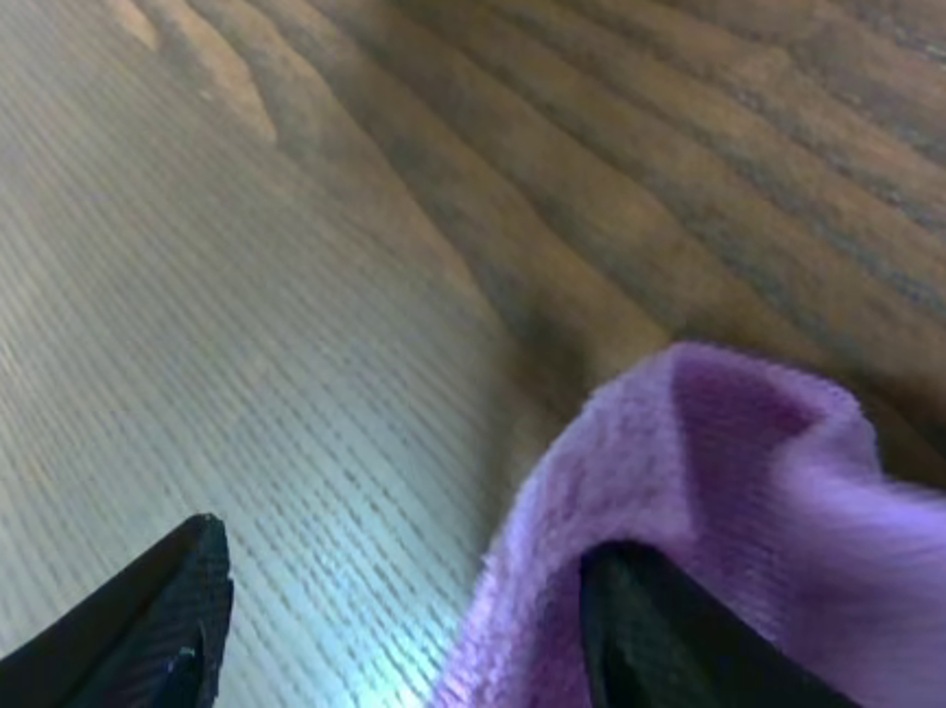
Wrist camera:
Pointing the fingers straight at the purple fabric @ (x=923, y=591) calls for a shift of 7.5 cm to the right and 0.7 cm down.
